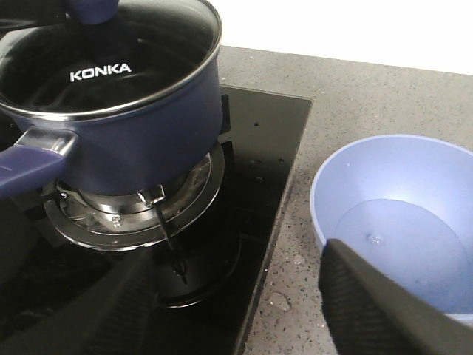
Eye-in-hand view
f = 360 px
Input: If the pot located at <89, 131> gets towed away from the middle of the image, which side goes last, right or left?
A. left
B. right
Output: B. right
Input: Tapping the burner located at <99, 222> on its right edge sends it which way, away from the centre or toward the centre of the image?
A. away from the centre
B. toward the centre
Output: A. away from the centre
